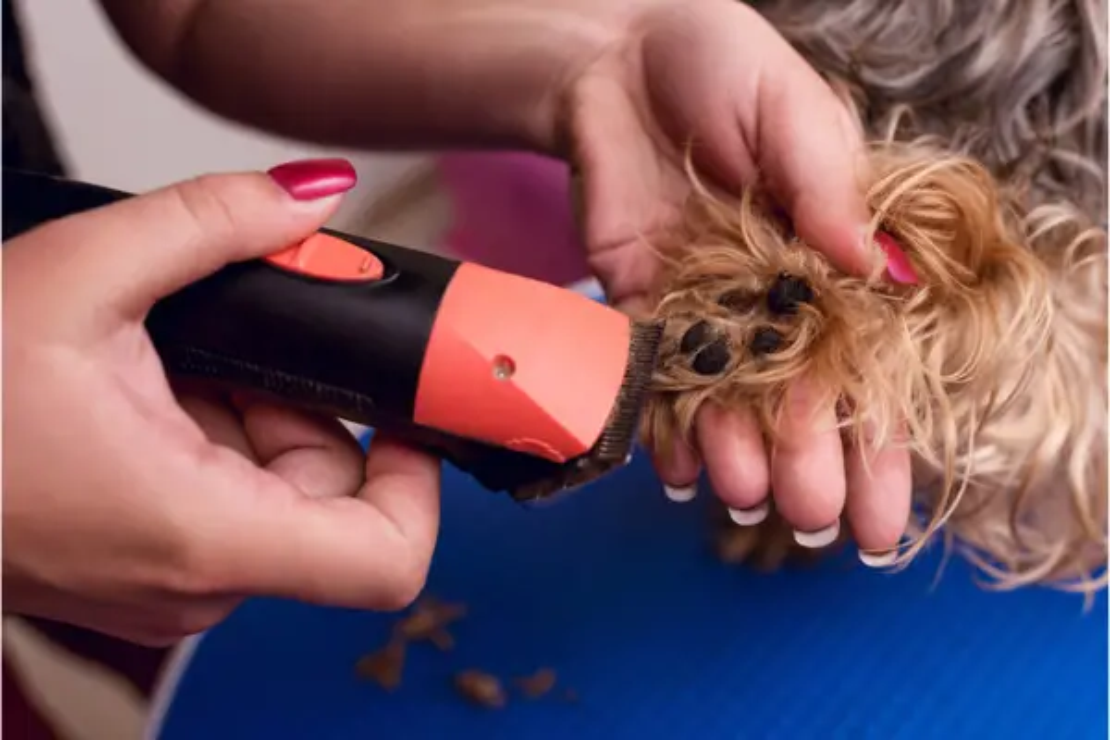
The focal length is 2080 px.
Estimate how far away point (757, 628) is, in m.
0.61
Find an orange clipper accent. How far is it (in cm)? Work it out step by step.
Location: (522, 365)
Opposite edges: (428, 346), (622, 382)
Apparent span = sqrt((622 - 428)^2 + (382 - 346)^2) = 197 px
Real span ≈ 4.2 cm
Depth = focal length * real span / apparent span = 2080 * 4.2 / 197 = 44.3 cm
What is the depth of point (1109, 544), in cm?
58.2
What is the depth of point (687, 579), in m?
0.62
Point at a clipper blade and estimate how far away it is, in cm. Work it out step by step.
Location: (616, 422)
Opposite edges: (537, 502), (661, 322)
Apparent span = sqrt((661 - 537)^2 + (502 - 322)^2) = 219 px
Real span ≈ 4.7 cm
Depth = focal length * real span / apparent span = 2080 * 4.7 / 219 = 44.6 cm
